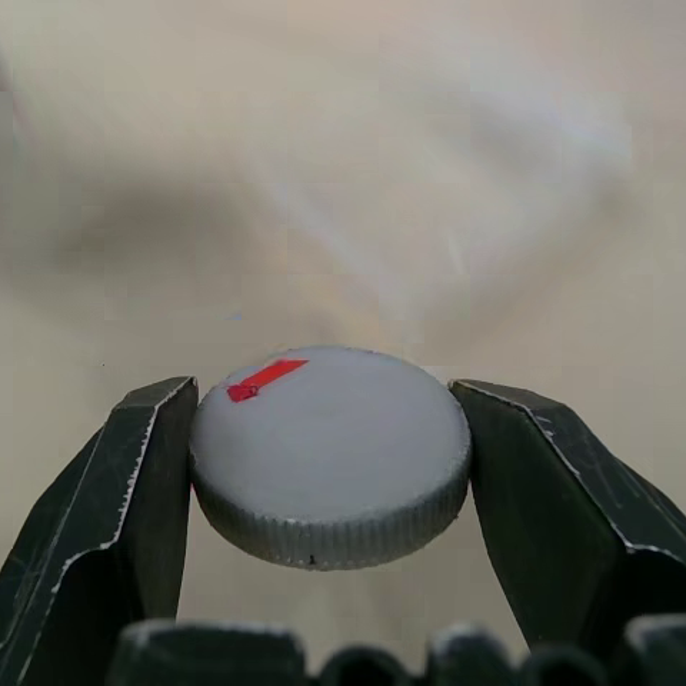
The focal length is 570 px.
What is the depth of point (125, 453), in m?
0.069
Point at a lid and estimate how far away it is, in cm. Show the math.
Location: (327, 452)
Edges: (192, 458), (469, 458)
Apparent span = 469 − 192 = 277 px
Actual span ≈ 4.3 cm
Distance = focal length × actual span ÷ apparent span = 570 × 4.3 ÷ 277 = 8.8 cm
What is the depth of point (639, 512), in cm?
6.1
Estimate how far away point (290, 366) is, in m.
0.107
